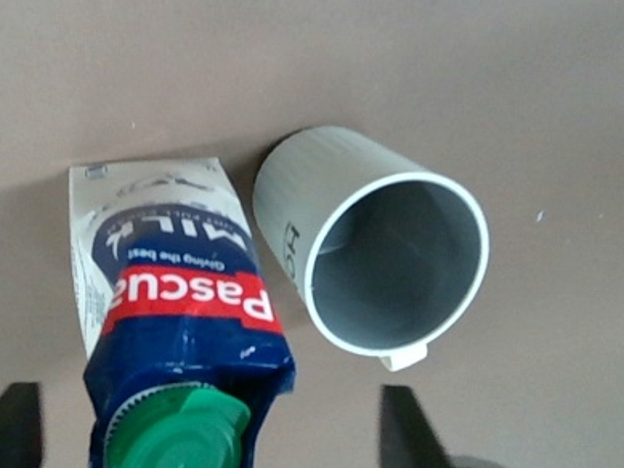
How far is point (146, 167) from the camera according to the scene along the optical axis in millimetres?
290

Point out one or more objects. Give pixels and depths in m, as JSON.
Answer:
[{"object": "milk", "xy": [170, 343], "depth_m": 0.142}]

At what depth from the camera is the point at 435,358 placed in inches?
16.36

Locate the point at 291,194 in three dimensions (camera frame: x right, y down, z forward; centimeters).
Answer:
(-1.0, -1.8, 28.1)

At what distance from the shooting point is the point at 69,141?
0.947 feet

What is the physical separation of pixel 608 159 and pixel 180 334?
339 mm

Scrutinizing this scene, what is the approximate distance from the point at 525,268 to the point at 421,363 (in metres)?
0.09

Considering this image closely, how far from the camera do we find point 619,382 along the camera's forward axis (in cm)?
48.1

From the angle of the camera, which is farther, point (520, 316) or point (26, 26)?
point (520, 316)

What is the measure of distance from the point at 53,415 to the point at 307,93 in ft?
0.74

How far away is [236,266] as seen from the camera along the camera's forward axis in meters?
0.18

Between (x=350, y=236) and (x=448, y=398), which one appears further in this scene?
(x=448, y=398)

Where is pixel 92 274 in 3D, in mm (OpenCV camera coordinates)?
(-70, 13, 194)

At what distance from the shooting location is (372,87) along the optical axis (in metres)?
0.33

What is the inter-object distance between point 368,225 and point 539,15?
14.8 cm

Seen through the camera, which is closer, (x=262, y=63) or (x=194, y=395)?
(x=194, y=395)

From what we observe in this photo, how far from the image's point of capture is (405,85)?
0.34 meters

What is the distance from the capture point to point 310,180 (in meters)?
0.27
